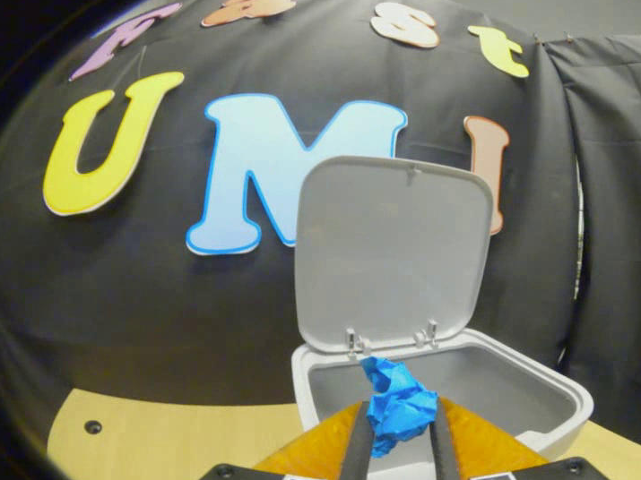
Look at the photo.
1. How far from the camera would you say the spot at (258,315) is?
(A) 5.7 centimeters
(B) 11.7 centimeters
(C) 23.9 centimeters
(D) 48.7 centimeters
(D)
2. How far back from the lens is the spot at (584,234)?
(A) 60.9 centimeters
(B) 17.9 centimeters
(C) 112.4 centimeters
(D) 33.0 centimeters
(A)
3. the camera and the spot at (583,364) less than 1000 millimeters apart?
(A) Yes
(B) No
(A)
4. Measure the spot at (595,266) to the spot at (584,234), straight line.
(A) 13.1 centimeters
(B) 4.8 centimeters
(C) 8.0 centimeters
(A)
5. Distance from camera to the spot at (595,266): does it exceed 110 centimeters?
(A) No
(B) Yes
(A)
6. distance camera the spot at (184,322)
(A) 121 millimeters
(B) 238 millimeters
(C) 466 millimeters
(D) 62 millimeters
(C)
